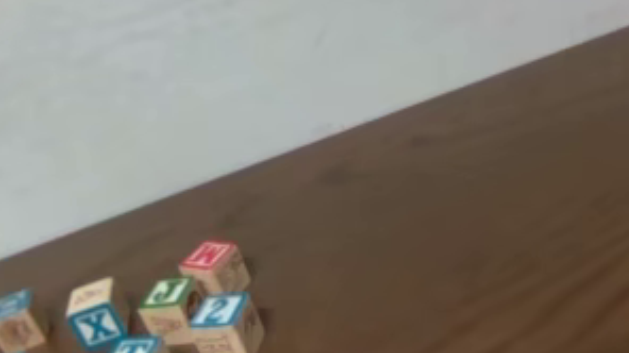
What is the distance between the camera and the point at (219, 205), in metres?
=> From the viewpoint of this photo, the point at (219, 205) is 0.573 metres away.
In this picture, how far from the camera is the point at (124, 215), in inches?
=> The point at (124, 215) has a depth from the camera of 24.2 inches.
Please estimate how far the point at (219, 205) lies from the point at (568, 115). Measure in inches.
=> A string stretched from the point at (219, 205) to the point at (568, 115) would measure 11.1 inches.
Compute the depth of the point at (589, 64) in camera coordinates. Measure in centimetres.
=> In this image, the depth of the point at (589, 64) is roughly 59.1 centimetres.
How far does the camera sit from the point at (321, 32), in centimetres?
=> The point at (321, 32) sits 59.4 centimetres from the camera.
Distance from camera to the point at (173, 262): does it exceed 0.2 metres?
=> yes
